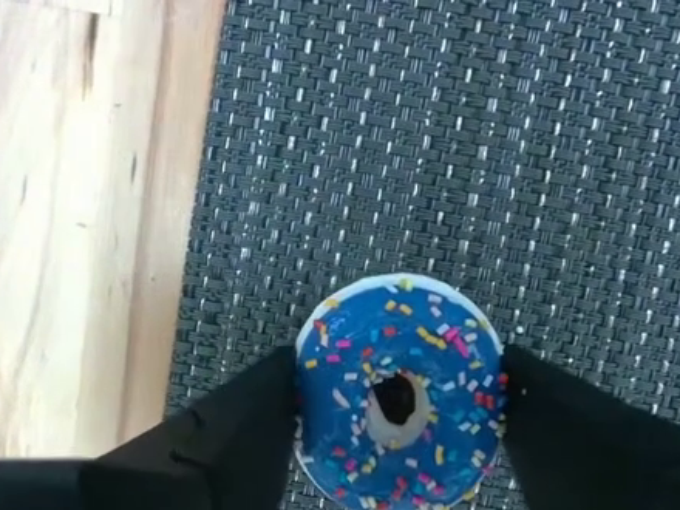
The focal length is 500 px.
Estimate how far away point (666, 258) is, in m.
0.104
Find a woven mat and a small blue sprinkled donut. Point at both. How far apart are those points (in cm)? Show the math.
Woven mat: at (598, 169), depth ≈ 10.3 cm
Small blue sprinkled donut: at (397, 397), depth ≈ 9.5 cm
Gap across the image ≈ 6.2 cm
Depth gap = 10.3 − 9.5 = 0.8 cm
Total distance = √(gap across the image² + depth gap²) = √(6.2² + 0.8²) = 6.3 cm
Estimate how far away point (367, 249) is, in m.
0.105
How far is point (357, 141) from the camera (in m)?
0.102
